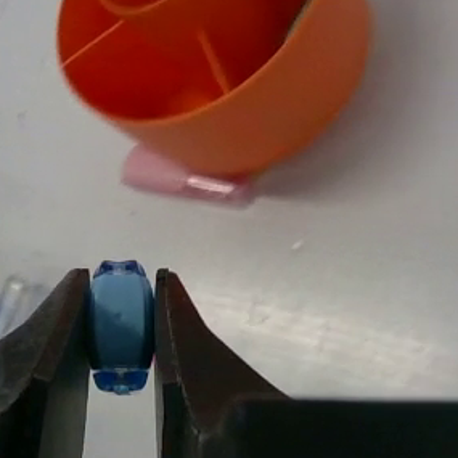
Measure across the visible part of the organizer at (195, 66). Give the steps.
Actual span ≈ 15.5 cm
Opposite edges: (60, 55), (368, 14)
Span in pixels = √((368 − 60)² + (55 − 14)²) = 311 px
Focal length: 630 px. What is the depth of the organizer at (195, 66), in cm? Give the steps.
Depth = focal length × actual span ÷ span in pixels = 630 × 15.5 ÷ 311 = 31.4 cm
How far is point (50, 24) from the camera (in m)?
0.490
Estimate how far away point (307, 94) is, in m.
0.284
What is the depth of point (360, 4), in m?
0.298
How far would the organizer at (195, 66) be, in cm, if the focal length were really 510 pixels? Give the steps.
Depth = focal length × actual span ÷ span in pixels = 510 × 15.5 ÷ 311 = 25.4 cm
